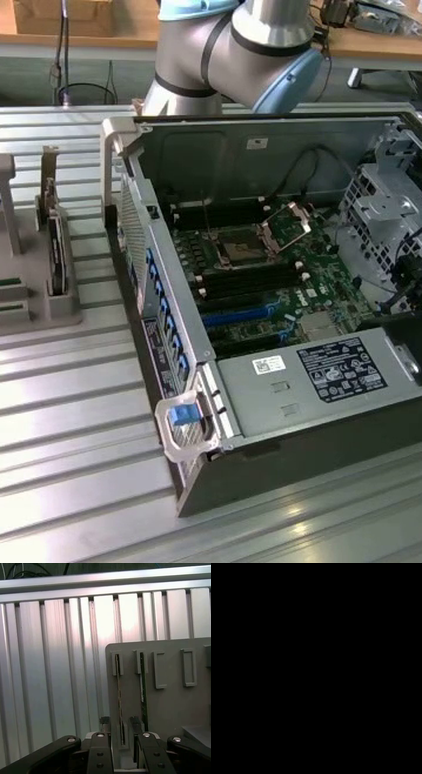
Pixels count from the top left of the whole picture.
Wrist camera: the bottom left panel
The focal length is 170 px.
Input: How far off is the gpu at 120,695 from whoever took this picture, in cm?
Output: 26.8 cm
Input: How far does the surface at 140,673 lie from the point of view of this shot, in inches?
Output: 9.9 in
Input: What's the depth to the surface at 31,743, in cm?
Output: 28.1 cm
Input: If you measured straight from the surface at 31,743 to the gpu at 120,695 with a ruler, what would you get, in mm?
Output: 164 mm
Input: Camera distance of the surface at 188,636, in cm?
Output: 27.7 cm
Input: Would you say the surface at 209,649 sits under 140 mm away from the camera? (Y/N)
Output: N
